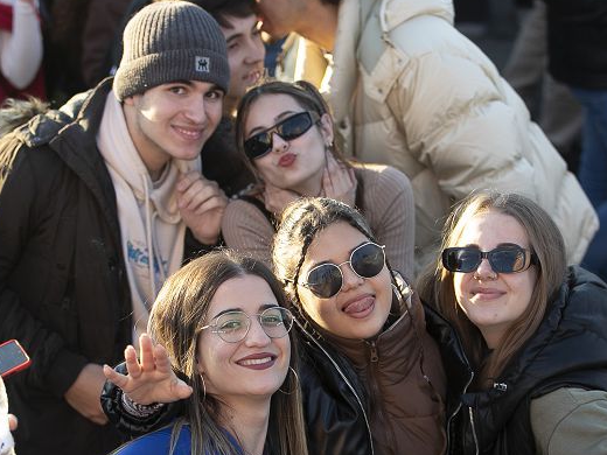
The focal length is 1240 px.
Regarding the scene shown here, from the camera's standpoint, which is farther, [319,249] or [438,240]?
[438,240]

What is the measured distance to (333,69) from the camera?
381cm

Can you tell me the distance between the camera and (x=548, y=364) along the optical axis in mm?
2772

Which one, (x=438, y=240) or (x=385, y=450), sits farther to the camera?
(x=438, y=240)

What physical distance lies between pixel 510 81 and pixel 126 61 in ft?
13.3

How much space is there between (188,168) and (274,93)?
313 millimetres

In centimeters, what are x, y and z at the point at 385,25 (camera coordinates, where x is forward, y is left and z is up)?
(375, -25, 61)

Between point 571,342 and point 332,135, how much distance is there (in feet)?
3.15

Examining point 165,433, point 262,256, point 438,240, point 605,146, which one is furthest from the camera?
point 605,146

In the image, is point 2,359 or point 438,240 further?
point 438,240

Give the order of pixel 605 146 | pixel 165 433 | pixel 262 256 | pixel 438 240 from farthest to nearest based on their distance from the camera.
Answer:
1. pixel 605 146
2. pixel 438 240
3. pixel 262 256
4. pixel 165 433

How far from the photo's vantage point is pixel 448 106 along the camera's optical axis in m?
3.67

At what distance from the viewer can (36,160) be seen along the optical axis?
10.5ft

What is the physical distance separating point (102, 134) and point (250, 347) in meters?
0.94

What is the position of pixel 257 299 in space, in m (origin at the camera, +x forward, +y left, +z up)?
(2.67, 0.10, -0.15)

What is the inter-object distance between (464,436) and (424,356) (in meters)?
0.22

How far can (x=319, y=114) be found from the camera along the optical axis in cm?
335

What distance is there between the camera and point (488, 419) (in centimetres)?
280

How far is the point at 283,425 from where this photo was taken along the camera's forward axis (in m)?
2.76

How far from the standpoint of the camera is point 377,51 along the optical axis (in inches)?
147

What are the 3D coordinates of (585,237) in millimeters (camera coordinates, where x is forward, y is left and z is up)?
(4085, -930, -33)

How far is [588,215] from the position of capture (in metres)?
4.12

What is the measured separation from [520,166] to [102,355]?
1340 mm
